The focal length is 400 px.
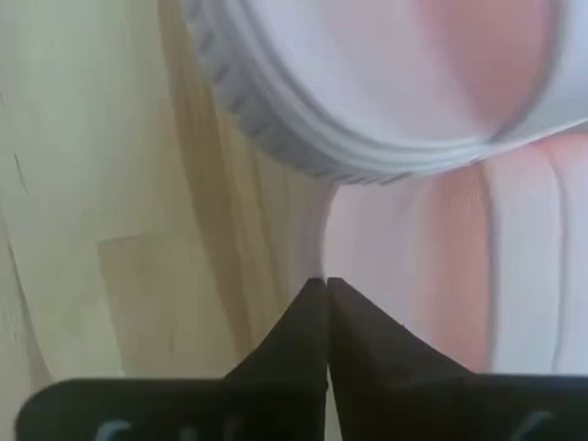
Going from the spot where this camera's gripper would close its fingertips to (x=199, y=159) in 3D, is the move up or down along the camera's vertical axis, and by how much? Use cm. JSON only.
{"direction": "up", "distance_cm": 6.1}

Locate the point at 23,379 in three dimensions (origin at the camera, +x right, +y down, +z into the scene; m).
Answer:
(-0.173, 0.102, 0.250)

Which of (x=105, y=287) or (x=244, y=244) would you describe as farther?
(x=244, y=244)

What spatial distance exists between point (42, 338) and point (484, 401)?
11.29 inches

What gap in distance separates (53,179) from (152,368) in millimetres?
144

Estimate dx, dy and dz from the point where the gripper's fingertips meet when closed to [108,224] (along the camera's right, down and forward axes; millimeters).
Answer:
(-132, -16, 150)

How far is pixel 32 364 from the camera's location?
251mm

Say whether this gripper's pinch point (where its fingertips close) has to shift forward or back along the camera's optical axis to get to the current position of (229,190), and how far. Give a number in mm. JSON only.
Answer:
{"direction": "forward", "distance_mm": 177}

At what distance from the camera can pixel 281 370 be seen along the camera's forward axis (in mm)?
59

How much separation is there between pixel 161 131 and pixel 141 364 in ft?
0.531

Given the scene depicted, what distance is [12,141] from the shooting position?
0.235 meters

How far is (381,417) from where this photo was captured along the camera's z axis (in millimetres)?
61

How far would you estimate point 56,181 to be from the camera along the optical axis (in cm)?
24.5

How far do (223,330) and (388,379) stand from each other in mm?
253

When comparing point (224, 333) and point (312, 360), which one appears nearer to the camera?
point (312, 360)

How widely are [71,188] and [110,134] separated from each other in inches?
1.66

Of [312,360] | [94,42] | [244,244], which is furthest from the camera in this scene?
[244,244]

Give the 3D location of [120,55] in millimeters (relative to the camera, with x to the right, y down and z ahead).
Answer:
(-110, -105, 251)

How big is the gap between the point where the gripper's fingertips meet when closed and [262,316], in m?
0.207

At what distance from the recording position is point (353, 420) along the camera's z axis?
0.252 feet

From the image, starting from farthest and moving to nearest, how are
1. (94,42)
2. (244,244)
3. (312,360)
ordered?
(244,244) → (94,42) → (312,360)

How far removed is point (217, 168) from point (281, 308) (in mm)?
118

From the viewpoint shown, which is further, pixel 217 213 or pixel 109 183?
pixel 217 213

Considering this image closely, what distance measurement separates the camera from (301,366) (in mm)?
60

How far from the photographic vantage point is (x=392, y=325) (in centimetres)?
7.6

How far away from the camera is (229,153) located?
283mm

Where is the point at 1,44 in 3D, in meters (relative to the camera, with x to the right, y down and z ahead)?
(-0.170, -0.102, 0.227)
